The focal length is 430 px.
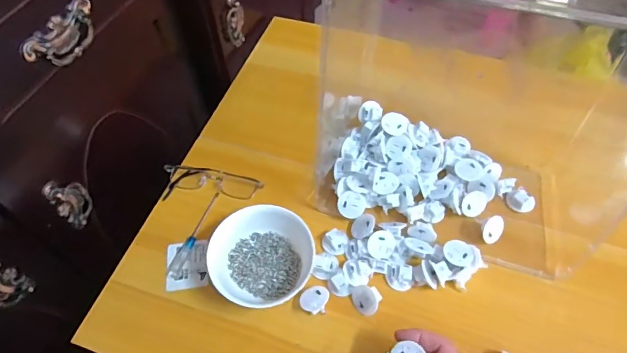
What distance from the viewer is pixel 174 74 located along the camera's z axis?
0.620 metres

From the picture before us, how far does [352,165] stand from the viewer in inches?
21.00

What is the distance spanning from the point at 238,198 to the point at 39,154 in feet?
0.730

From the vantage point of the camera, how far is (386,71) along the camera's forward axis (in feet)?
1.791

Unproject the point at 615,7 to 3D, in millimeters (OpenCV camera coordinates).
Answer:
(1190, -665, 1710)

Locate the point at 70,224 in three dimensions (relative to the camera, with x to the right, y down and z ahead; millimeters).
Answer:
(-296, 59, 529)

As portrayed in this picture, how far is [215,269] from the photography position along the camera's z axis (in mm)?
469

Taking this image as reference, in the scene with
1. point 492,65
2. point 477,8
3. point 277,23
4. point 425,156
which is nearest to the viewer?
point 477,8

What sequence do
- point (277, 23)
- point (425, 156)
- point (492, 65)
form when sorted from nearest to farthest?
point (492, 65) < point (425, 156) < point (277, 23)

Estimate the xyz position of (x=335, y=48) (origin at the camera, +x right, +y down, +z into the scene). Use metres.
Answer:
(0.026, -0.154, 0.523)

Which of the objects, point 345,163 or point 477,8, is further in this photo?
point 345,163

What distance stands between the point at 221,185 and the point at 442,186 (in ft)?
0.923

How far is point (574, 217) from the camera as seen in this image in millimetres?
534

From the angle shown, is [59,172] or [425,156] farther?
[425,156]

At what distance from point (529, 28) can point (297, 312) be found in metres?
0.386

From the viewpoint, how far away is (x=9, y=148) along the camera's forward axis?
1.377 ft

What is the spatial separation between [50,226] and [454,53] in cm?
51.1

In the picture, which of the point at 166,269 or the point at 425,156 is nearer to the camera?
the point at 166,269

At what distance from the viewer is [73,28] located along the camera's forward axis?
17.26 inches

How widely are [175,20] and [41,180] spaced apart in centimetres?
26.9

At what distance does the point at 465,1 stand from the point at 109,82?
1.365ft

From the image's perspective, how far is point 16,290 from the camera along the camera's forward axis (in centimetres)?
48.0

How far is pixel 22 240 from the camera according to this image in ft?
1.552
